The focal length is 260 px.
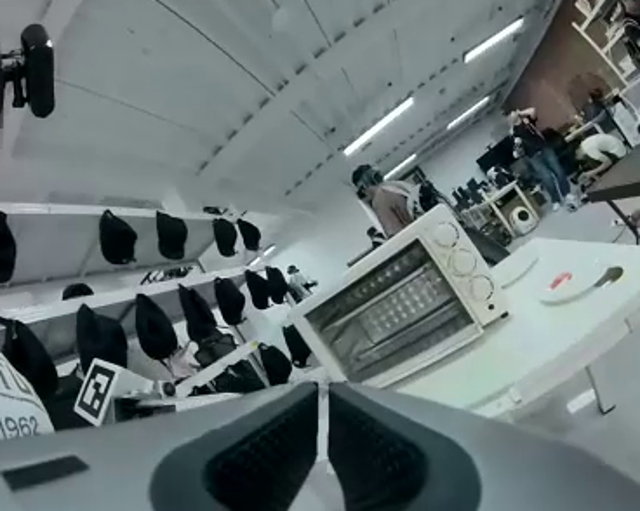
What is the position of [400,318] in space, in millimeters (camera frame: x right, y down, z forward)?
(179, 141, 559)

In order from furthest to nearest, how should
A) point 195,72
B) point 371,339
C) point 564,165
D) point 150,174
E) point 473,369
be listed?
point 564,165 > point 150,174 > point 195,72 > point 371,339 > point 473,369

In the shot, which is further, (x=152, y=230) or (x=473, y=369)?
(x=152, y=230)

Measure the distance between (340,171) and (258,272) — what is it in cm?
339.6

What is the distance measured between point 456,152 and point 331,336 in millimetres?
5586

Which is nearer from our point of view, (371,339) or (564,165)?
(371,339)

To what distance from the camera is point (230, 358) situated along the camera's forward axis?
1.123m

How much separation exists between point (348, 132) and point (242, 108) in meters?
2.164

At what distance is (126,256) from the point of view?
37.29 inches

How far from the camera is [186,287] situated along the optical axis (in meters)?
1.170

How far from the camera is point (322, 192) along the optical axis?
4.875 meters

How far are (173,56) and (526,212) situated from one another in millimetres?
4846

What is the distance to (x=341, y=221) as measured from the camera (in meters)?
4.848

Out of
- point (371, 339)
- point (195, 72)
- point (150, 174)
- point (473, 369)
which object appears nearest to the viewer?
point (473, 369)

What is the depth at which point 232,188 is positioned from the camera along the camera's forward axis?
329.0 cm

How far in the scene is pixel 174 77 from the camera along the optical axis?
1.595 meters

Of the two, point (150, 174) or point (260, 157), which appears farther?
point (260, 157)

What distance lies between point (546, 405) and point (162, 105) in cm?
256.7

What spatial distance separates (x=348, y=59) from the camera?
85.57 inches

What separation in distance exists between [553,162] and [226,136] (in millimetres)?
4838

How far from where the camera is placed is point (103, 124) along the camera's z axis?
1518 millimetres

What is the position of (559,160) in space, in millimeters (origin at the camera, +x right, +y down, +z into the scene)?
(3904, -1537, 3236)

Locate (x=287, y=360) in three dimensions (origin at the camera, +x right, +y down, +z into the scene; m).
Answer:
(-0.164, 0.535, 1.279)
